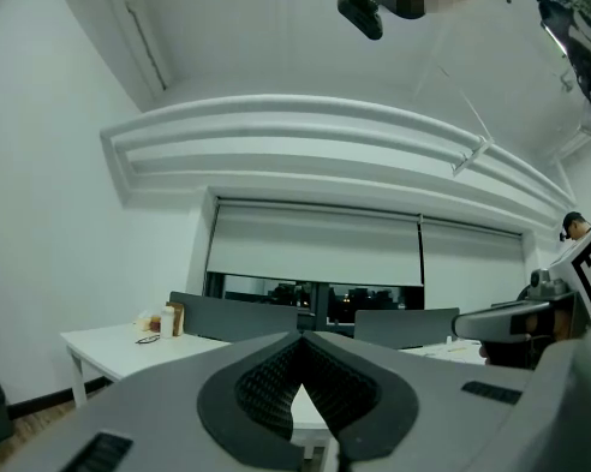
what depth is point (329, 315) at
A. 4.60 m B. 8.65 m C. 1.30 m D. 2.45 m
C.
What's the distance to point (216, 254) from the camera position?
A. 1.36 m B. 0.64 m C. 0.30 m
A.
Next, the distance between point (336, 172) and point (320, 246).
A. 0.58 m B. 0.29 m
A.
